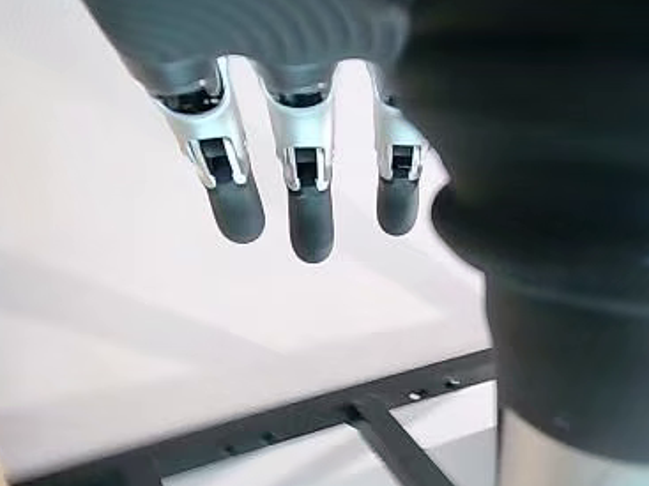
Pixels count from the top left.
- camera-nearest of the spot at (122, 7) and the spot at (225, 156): spot at (122, 7)
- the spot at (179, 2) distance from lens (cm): 8
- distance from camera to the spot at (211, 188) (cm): 16
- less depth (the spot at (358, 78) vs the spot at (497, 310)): spot at (497, 310)
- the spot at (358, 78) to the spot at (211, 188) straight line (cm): 24
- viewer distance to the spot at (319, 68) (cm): 9
